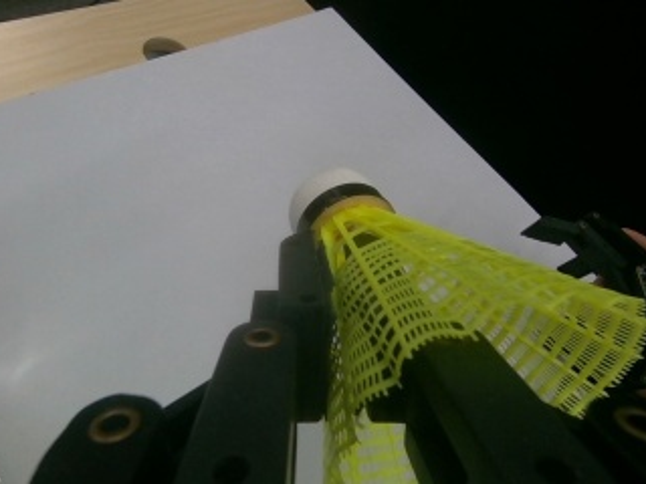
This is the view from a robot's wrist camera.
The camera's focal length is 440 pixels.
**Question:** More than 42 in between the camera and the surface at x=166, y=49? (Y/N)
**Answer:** N.

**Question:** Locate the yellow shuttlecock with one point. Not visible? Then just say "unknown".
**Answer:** x=424, y=303

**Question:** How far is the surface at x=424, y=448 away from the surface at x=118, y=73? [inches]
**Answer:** 16.5 in.

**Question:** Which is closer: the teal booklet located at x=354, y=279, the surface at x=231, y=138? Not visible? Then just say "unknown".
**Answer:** unknown

